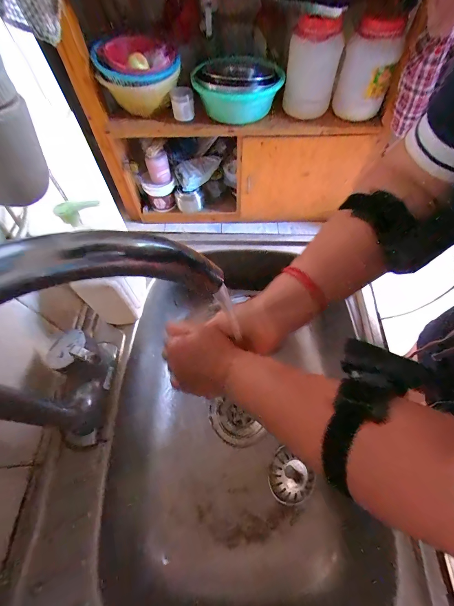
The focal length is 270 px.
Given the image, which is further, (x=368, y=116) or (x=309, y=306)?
(x=368, y=116)

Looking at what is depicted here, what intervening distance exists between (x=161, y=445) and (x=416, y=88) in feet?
3.765

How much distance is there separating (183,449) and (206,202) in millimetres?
1169

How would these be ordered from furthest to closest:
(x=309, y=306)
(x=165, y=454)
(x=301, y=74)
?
1. (x=301, y=74)
2. (x=165, y=454)
3. (x=309, y=306)

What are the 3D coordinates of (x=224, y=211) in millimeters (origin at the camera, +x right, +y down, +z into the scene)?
(-14, -485, 1454)

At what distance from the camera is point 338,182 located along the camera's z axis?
1.166 m

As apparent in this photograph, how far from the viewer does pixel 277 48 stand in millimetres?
988

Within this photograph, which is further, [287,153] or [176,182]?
[176,182]

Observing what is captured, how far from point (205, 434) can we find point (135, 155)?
1.169 meters

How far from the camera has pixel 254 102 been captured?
0.967 m

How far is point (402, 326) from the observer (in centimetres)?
62.4

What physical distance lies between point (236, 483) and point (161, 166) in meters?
1.203

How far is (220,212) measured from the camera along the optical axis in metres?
1.445

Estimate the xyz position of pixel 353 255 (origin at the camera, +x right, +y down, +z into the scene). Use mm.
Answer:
(137, -52, 298)

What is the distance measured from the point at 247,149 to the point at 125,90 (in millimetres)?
459

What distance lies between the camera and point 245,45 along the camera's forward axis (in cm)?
101.7

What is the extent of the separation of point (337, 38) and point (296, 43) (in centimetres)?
12.2

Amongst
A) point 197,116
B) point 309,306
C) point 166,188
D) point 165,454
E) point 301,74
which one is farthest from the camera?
point 166,188

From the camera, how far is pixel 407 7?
0.813 metres

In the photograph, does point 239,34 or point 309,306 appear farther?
point 239,34

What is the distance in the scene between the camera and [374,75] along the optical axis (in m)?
0.925

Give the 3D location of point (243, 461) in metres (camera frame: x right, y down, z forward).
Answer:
(0.026, 0.257, 0.445)

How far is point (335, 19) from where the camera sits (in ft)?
2.648
